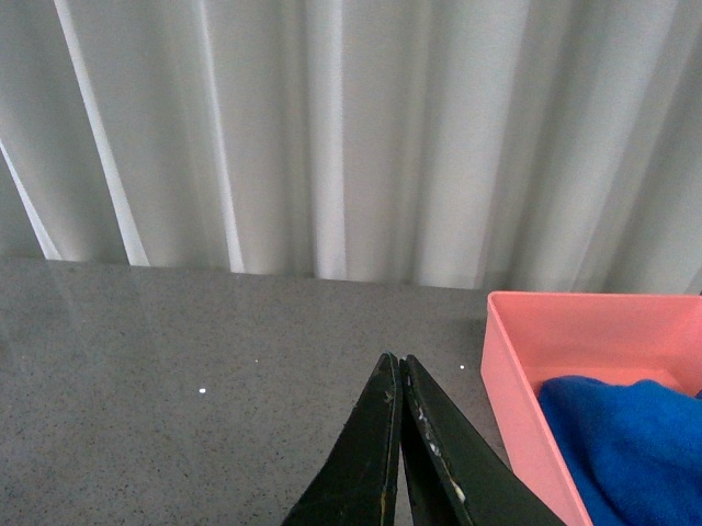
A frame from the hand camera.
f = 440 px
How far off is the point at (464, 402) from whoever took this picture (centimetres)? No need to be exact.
In camera coordinates, the point at (464, 402) has a depth of 47 centimetres.
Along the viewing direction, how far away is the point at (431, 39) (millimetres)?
Along the camera's viewing axis, the point at (431, 39) is 520 millimetres out.
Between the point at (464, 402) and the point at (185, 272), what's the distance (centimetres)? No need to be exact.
The Euclidean distance from the point at (464, 402) to the point at (185, 272) measures 46 centimetres.
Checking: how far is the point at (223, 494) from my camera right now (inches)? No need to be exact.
The camera sees the point at (223, 494) at a depth of 15 inches.
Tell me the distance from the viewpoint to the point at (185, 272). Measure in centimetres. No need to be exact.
From the viewpoint of this photo, the point at (185, 272) is 69 centimetres away.
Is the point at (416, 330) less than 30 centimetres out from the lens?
no
